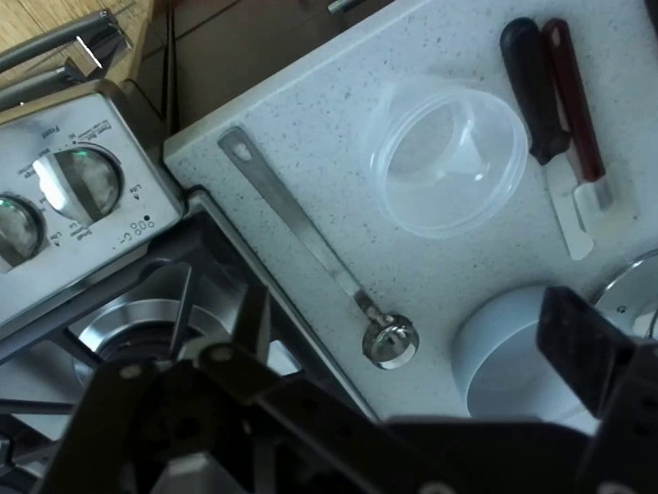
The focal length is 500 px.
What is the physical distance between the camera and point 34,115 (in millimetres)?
337

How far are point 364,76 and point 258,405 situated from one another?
0.332 m

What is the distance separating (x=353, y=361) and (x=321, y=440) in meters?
0.484

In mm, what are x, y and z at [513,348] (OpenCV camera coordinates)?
(218, 121, 607)

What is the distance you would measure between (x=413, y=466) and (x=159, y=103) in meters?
0.472

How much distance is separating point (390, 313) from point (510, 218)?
15.1 cm

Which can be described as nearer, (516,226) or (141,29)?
(516,226)

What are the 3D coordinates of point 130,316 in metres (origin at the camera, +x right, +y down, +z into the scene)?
(-0.187, 0.066, 0.466)

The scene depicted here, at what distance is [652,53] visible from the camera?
438 mm

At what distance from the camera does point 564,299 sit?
0.147 metres

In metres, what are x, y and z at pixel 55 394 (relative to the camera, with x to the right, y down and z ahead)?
(-0.248, 0.134, 0.445)

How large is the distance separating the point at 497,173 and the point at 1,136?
35.9 cm

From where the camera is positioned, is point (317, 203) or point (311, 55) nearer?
point (311, 55)

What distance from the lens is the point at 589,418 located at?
73.7 centimetres

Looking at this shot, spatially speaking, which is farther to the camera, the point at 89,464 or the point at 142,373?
the point at 142,373

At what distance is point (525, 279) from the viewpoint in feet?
1.813

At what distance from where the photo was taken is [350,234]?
45.8 centimetres

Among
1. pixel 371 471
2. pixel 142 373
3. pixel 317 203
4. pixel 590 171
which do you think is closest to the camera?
pixel 371 471

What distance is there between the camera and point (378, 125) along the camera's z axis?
0.406 m

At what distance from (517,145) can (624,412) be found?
1.001ft

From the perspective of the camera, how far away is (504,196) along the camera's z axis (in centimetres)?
38.3

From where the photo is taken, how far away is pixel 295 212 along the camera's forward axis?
42.7 centimetres

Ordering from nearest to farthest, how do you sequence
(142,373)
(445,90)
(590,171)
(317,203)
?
(142,373), (445,90), (317,203), (590,171)
